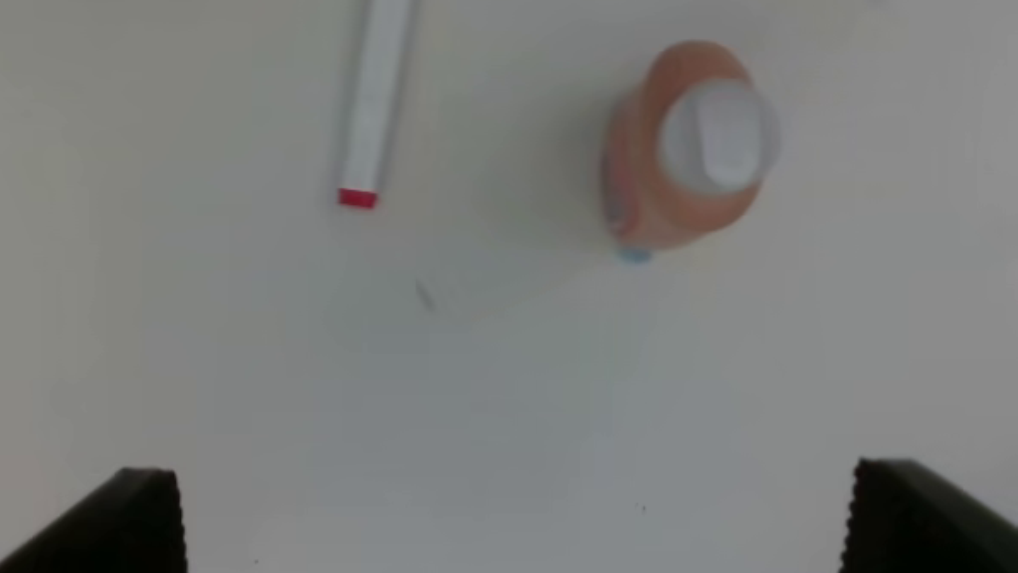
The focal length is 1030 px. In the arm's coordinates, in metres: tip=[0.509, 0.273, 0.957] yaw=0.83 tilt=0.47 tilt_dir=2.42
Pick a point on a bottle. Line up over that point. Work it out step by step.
Bottle: pixel (693, 141)
Spot straight below the gripper: (496, 384)
Error right in the picture ≈ 0.047 m
Error up in the picture ≈ 0.064 m
Picture right, in the arm's axes = (cos(yaw), sin(yaw)) = (cos(0.83), sin(0.83)) = (0.675, 0.738)
Picture up, in the arm's axes = (-sin(yaw), cos(yaw)) = (-0.738, 0.675)
Move = error right * picture right + error up * picture up = 0.047 * (0.675, 0.738) + 0.064 * (-0.738, 0.675) = (-0.016, 0.078) m
New position = tip + move = (0.509, 0.273) + (-0.016, 0.078) = (0.493, 0.351) m
Distance to move = sqrt((-0.016)^2 + 0.078^2) = 0.080 m
Lined up to begin with (within 0.02 m)? 0.080 >= 0.02, so no
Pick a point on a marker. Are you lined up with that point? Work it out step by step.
Marker: pixel (385, 47)
Spot straight below the gripper: (496, 384)
Error right in the picture ≈ -0.036 m
Error up in the picture ≈ 0.113 m
Picture right, in the arm's axes = (cos(yaw), sin(yaw)) = (cos(0.83), sin(0.83)) = (0.675, 0.738)
Picture up, in the arm's axes = (-sin(yaw), cos(yaw)) = (-0.738, 0.675)
Move = error right * picture right + error up * picture up = -0.036 * (0.675, 0.738) + 0.113 * (-0.738, 0.675) = (-0.108, 0.050) m
New position = tip + move = (0.509, 0.273) + (-0.108, 0.050) = (0.401, 0.323) m
Distance to move = sqrt((-0.108)^2 + 0.050^2) = 0.119 m
Lined up (within 0.02 m)? 0.119 >= 0.02, so no
